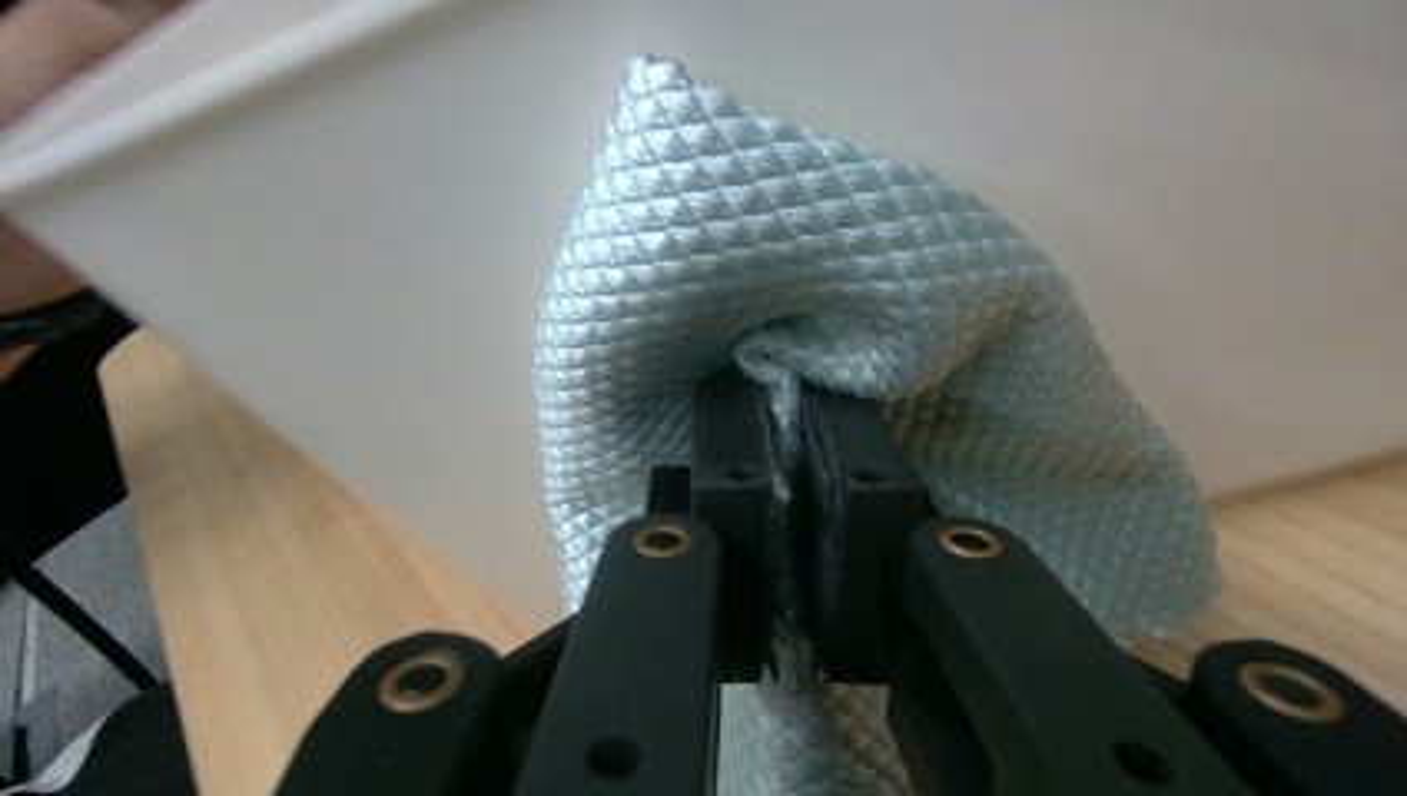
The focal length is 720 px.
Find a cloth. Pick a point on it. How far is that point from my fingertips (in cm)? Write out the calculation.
Where the fingertips would meet: at (759, 439), depth ≈ 11.2 cm
Cloth: at (864, 313), depth ≈ 8.9 cm
Ahead = object depth - fingertip depth = 8.9 - 11.2 = -2.3 cm
Right of the fingertips ≈ 1.1 cm
Down from the fingertips ≈ -1.7 cm
Total distance = √(ahead² + right² + down²) = √((-2.3)² + 1.1² + (-1.7)²) = 3.1 cm
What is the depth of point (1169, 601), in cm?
10.7
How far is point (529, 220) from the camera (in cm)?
11.6
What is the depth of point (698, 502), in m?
0.08
